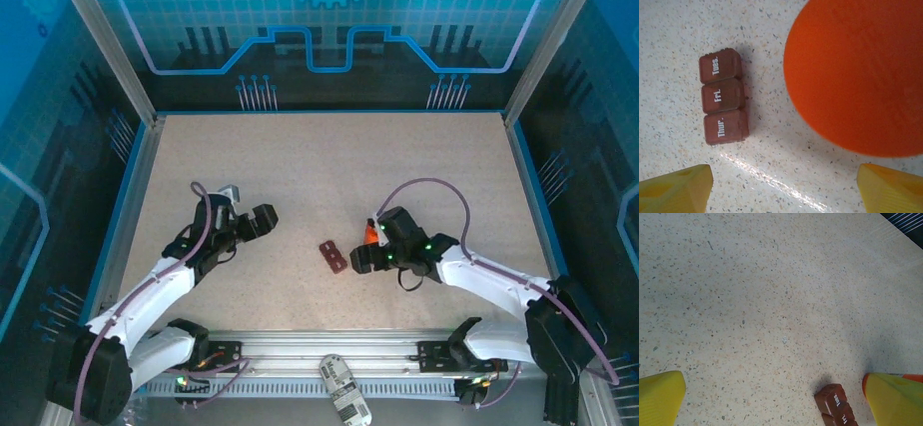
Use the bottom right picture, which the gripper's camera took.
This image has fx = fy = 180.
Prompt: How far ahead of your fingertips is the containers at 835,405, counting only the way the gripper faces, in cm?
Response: 9.6 centimeters

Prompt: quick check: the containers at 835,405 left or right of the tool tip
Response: right

